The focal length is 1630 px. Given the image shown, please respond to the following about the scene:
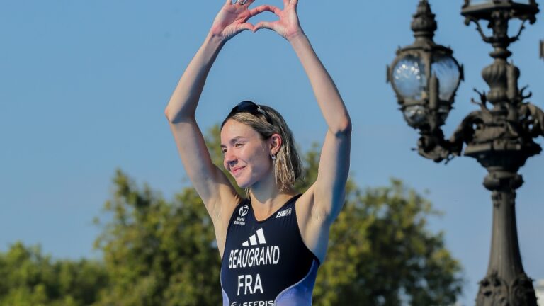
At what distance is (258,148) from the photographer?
26.4 ft

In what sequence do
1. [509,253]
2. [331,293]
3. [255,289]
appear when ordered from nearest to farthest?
[255,289] → [509,253] → [331,293]

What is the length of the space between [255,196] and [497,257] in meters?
7.14

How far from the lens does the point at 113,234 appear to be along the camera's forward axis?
59625 mm

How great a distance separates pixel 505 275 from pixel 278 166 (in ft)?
23.6

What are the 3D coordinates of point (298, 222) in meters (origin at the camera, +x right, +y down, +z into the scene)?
(0.13, 0.33, 7.92)

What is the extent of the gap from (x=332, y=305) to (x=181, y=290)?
17.7 feet

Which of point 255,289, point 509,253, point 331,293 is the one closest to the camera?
point 255,289

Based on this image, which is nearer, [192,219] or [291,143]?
[291,143]

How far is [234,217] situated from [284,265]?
487mm

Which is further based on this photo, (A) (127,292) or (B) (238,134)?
(A) (127,292)

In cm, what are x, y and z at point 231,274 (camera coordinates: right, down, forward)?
(-20, 59, 796)

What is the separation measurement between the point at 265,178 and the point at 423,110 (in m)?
7.62

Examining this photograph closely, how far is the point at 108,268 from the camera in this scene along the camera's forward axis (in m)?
59.3

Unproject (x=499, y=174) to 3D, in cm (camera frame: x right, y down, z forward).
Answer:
(209, 20, 1504)

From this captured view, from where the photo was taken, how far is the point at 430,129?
51.1 feet

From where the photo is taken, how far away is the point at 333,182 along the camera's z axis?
25.6 ft

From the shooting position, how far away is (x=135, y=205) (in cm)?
6038

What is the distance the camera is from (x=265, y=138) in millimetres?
8062

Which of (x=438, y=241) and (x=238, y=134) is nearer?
(x=238, y=134)

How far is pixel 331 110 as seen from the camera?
25.3 ft

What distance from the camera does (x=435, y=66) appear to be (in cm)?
1551

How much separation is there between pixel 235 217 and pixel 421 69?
25.0 ft
